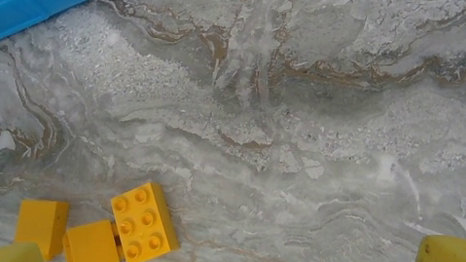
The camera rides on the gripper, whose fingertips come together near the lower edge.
Prompt: How far does the hand need to go straight ahead to be even with the orange lego at (148, 235)?
A) 23 centimetres
B) 12 centimetres
Response: B

Prompt: Does the direction the gripper faces take it within 5 centimetres of the orange lego at (148, 235)?
A) Yes
B) No
Response: B

